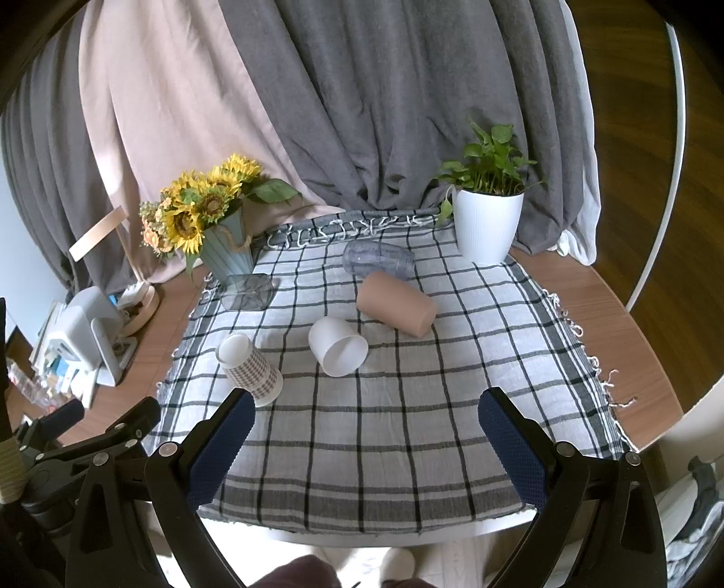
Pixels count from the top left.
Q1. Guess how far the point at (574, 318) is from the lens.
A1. 383 mm.

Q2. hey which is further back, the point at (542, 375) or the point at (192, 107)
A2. The point at (192, 107).

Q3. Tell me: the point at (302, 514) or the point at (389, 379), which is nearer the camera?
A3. The point at (302, 514).

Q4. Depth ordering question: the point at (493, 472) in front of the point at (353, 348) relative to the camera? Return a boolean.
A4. True

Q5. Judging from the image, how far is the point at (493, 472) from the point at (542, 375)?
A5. 154 mm.

